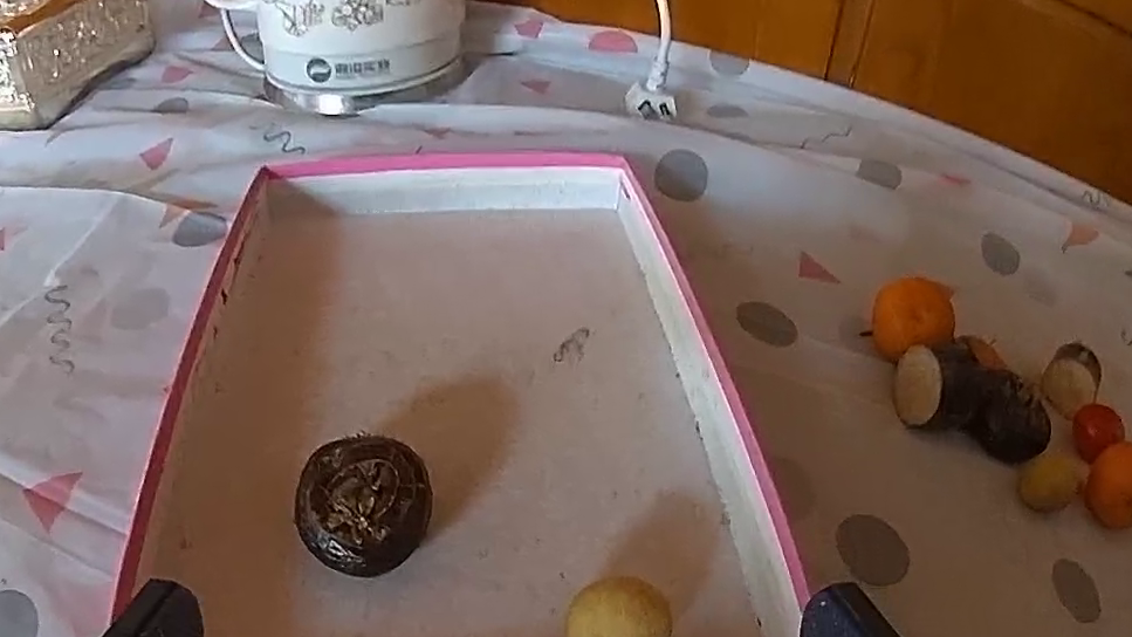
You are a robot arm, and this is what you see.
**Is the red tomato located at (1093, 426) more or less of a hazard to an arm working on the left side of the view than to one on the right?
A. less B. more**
A

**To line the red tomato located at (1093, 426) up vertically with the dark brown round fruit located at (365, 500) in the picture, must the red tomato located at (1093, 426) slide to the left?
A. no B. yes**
B

